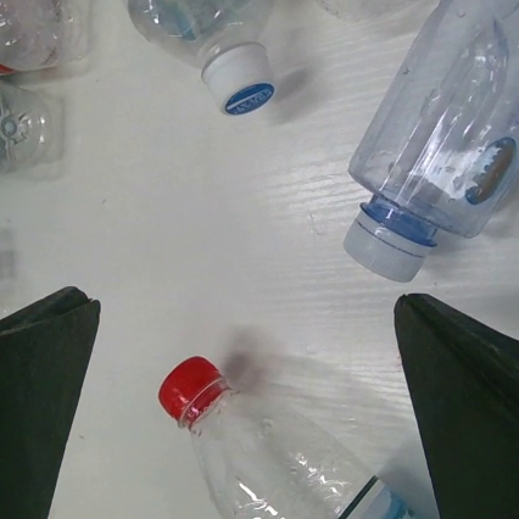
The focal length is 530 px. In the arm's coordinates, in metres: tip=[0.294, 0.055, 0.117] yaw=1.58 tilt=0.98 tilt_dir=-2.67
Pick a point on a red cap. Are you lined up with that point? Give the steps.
Red cap: at (194, 386)
Spot straight below the gripper: (380, 263)
Gap right in the picture ≈ -0.079 m
Gap up in the picture ≈ -0.061 m
Picture right, in the arm's axes = (cos(yaw), sin(yaw)) = (cos(1.58), sin(1.58)) = (-0.009, 1.000)
Picture up, in the arm's axes = (-sin(yaw), cos(yaw)) = (-1.000, -0.009)
Move = gap right × picture right + gap up × picture up = -0.079 × (-0.009, 1.000) + (-0.061) × (-1.000, -0.009) = (0.062, -0.078) m
Target = tip + move = (0.294, 0.055) + (0.062, -0.078) = (0.356, -0.023) m
Distance to move = √(0.062² + (-0.078)²) = 0.100 m
Lined up (within 0.02 m)? 0.100 ≥ 0.02, so no
